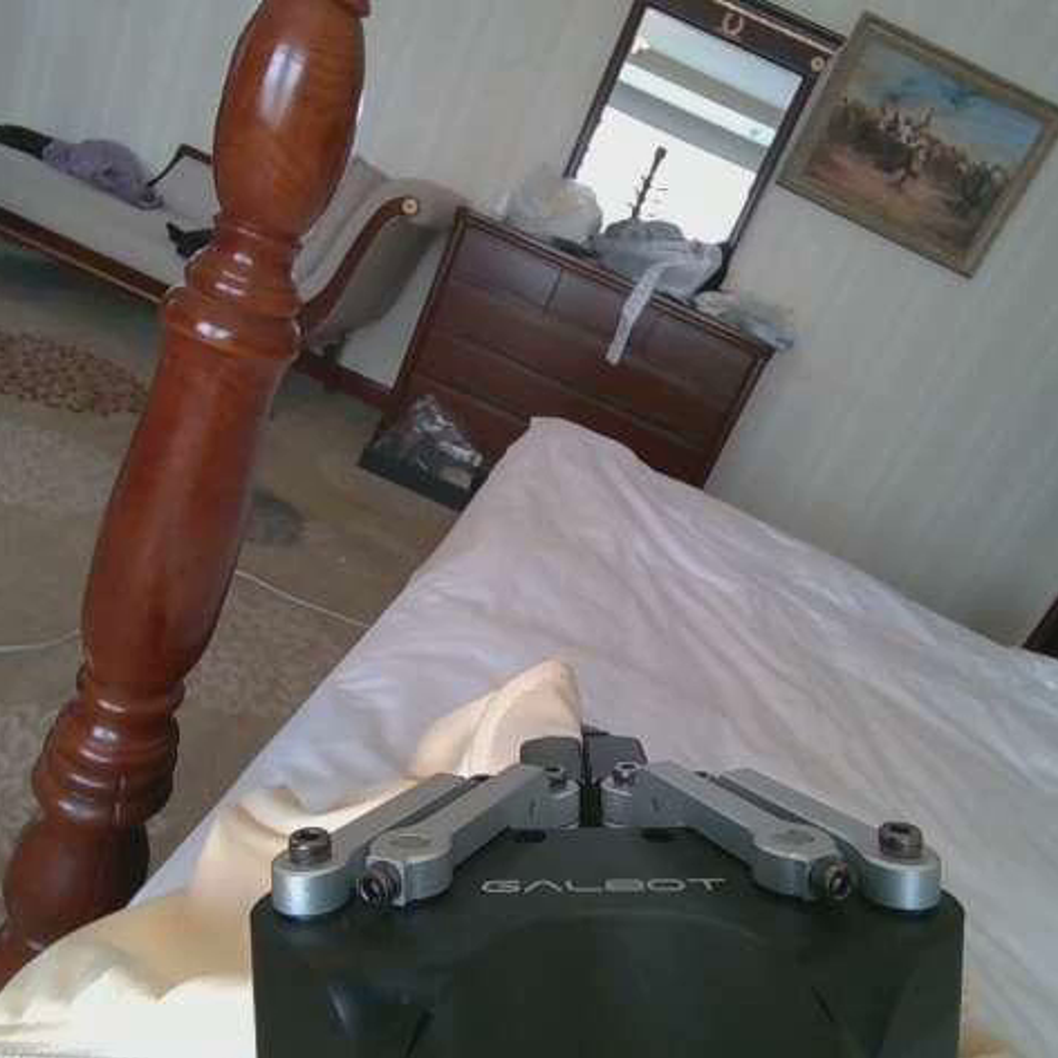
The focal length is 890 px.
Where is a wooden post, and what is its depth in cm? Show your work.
Pixel: (169, 548)
Edge pixels: (118, 483), (245, 519)
Size in pixels = sqrt((245 - 118)^2 + (519 - 483)^2) = 132 px
Actual size: about 8.6 cm
Distance from the camera = focal length * actual size / size in pixels = 890 * 8.6 / 132 = 58.0 cm
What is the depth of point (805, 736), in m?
0.857
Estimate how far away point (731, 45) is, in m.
3.094
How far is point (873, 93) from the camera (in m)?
3.121
